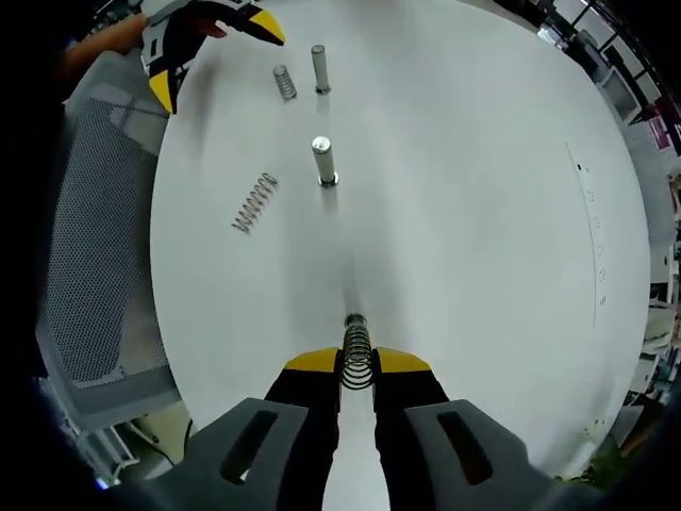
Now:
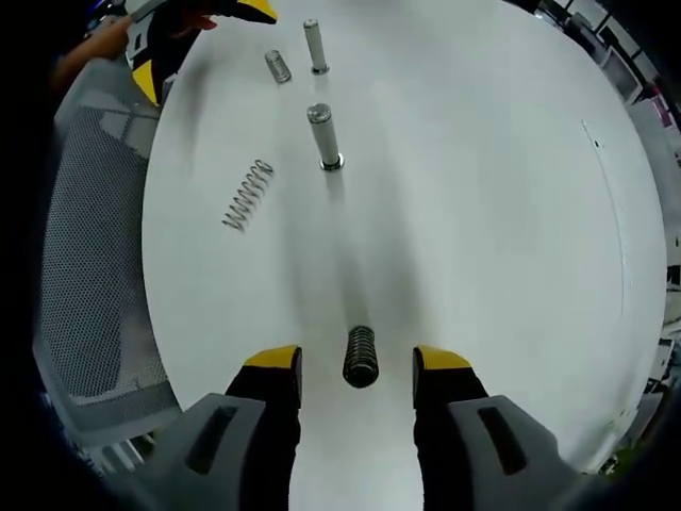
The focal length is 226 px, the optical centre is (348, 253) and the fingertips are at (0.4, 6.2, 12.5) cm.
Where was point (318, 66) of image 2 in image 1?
[321, 86]
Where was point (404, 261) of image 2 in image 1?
[389, 268]
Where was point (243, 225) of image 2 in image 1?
[250, 229]
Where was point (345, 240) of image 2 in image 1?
[337, 248]
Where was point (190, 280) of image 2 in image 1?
[198, 274]
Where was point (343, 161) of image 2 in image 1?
[338, 179]
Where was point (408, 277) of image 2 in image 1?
[390, 282]
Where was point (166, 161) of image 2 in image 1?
[175, 160]
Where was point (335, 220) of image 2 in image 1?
[329, 231]
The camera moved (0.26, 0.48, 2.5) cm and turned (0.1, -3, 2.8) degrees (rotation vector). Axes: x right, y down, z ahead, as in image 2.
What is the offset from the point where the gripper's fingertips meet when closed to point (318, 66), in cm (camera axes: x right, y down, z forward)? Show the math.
In image 1: (321, 86)
Lens distortion: too large to triangulate
Depth ≈ 15.0 cm
Right of the camera ≈ -2.7 cm
Down from the camera ≈ -16.7 cm
From the fingertips = (right, down, depth) - fingertips = (-2.7, -16.7, 15.0) - (0.4, 6.2, 12.5) = (-3.1, -22.9, 2.5) cm
Is that point where the fingertips would close? no
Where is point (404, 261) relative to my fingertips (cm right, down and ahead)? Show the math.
In image 1: (389, 268)
Lens distortion: small
Corrected for the turn = (389, 268) rotated by (-0.1, 3, -2.8) degrees = (402, 266)
Parallax in y = 266 - 261 = 5 px, too small to triangulate
Depth ≈ 13.9 cm
Right of the camera = (x - centre x) · depth / focal length = (404 - 348) · 13.9 / 226 = 3.4 cm
Down from the camera = (y - centre y) · depth / focal length = (261 - 253) · 13.9 / 226 = 0.5 cm
From the fingertips = (right, down, depth) - fingertips = (3.4, 0.5, 13.9) - (0.4, 6.2, 12.5) = (3.0, -5.7, 1.4) cm
Is that point where the fingertips would close? no
